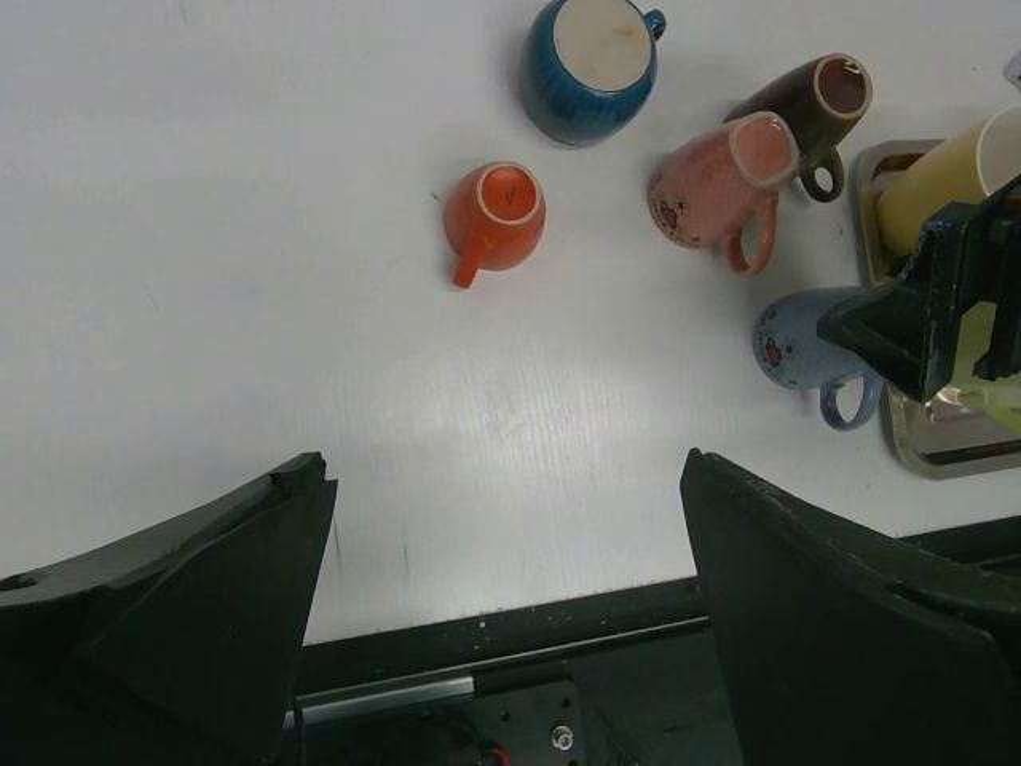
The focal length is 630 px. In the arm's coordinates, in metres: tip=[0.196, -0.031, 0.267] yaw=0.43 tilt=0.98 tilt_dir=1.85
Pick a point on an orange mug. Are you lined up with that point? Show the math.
Orange mug: pixel (495, 219)
Where the gripper would land if it went straight down: (422, 450)
Error right in the picture ≈ 0.034 m
Error up in the picture ≈ 0.132 m
Picture right, in the arm's axes = (cos(yaw), sin(yaw)) = (cos(0.43), sin(0.43)) = (0.909, 0.417)
Picture up, in the arm's axes = (-sin(yaw), cos(yaw)) = (-0.417, 0.909)
Move = error right * picture right + error up * picture up = 0.034 * (0.909, 0.417) + 0.132 * (-0.417, 0.909) = (-0.024, 0.134) m
New position = tip + move = (0.196, -0.031) + (-0.024, 0.134) = (0.172, 0.103) m
Distance to move = sqrt((-0.024)^2 + 0.134^2) = 0.136 m
Lined up (within 0.02 m)? 0.136 >= 0.02, so no
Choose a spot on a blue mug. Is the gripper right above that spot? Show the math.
Blue mug: pixel (591, 48)
Where the gripper would land if it went straight down: (422, 450)
Error right in the picture ≈ 0.090 m
Error up in the picture ≈ 0.237 m
Picture right, in the arm's axes = (cos(yaw), sin(yaw)) = (cos(0.43), sin(0.43)) = (0.909, 0.417)
Picture up, in the arm's axes = (-sin(yaw), cos(yaw)) = (-0.417, 0.909)
Move = error right * picture right + error up * picture up = 0.090 * (0.909, 0.417) + 0.237 * (-0.417, 0.909) = (-0.017, 0.253) m
New position = tip + move = (0.196, -0.031) + (-0.017, 0.253) = (0.179, 0.222) m
Distance to move = sqrt((-0.017)^2 + 0.253^2) = 0.254 m
Lined up (within 0.02 m)? 0.254 >= 0.02, so no
